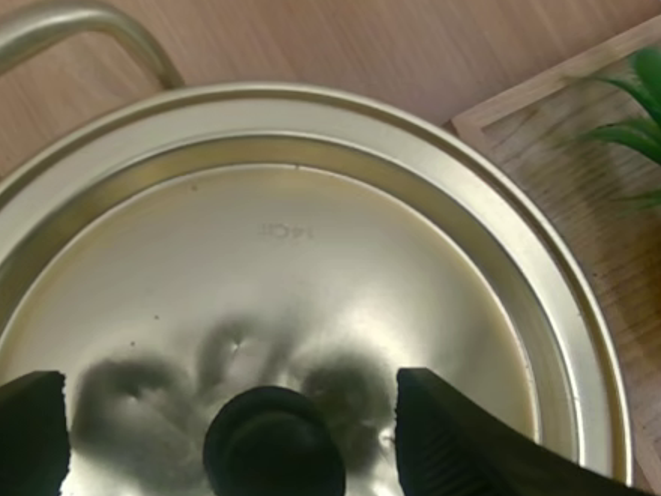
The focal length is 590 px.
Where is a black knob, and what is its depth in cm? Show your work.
Position in the image: (275, 465)
Endpoints: (215, 495), (331, 438)
Size in the image = sqrt((331 - 215)^2 + (495 - 438)^2) = 129 px
Actual size ≈ 2.4 cm
Distance = focal length * actual size / size in the image = 590 * 2.4 / 129 = 11.0 cm
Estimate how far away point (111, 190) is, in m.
0.137
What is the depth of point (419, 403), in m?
0.102
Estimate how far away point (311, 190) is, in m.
0.145
